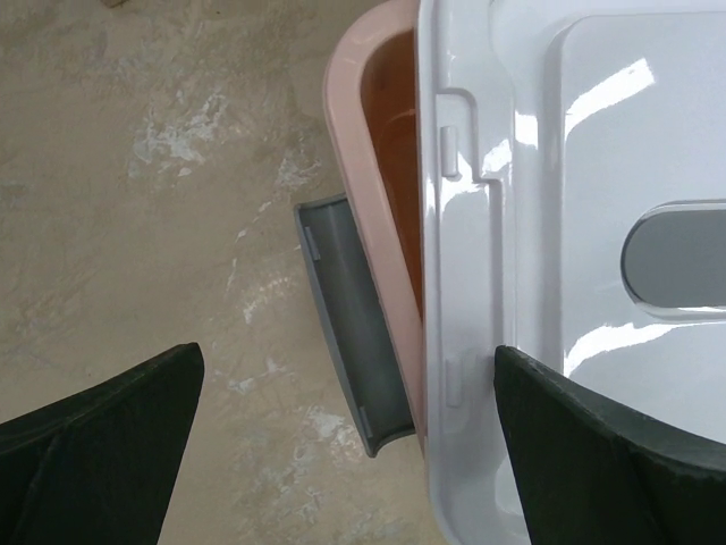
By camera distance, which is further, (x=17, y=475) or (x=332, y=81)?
(x=332, y=81)

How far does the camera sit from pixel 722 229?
0.494ft

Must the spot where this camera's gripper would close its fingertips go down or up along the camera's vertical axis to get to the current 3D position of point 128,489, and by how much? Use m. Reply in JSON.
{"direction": "down", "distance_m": 0.020}

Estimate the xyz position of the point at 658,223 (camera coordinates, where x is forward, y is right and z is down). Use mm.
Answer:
(151, 93, -15)

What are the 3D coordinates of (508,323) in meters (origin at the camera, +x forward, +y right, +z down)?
(0.154, 0.046, 0.016)

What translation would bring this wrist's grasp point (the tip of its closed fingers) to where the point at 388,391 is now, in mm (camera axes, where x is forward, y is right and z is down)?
(40, 15, 21)

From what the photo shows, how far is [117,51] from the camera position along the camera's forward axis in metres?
0.305

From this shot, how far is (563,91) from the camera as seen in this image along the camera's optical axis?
0.148 metres

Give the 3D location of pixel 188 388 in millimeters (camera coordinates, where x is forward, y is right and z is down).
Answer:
(138, -49, 33)

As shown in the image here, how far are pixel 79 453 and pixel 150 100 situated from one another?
276 mm

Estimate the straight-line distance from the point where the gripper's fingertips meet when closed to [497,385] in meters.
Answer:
0.045

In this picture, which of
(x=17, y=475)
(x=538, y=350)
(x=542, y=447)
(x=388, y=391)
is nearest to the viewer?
(x=17, y=475)

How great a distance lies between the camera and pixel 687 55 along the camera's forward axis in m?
0.146

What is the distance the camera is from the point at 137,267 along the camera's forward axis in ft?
1.043

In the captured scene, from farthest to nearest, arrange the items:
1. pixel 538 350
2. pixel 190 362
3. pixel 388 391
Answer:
pixel 388 391 > pixel 538 350 > pixel 190 362

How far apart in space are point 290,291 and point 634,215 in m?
0.215

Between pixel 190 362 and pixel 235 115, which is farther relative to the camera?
pixel 235 115

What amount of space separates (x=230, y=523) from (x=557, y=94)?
32.9 centimetres

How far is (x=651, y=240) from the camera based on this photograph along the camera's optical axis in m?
0.152

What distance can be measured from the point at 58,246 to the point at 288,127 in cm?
16.8

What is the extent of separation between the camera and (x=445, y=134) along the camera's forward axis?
14.7 cm

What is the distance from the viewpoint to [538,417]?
108 mm

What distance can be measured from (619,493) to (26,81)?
0.375 meters

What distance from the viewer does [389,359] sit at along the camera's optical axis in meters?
0.187

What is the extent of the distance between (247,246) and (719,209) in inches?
9.80

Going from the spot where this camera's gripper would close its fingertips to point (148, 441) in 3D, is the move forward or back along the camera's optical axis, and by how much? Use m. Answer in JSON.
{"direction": "back", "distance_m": 0.037}

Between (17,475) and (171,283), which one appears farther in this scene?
(171,283)
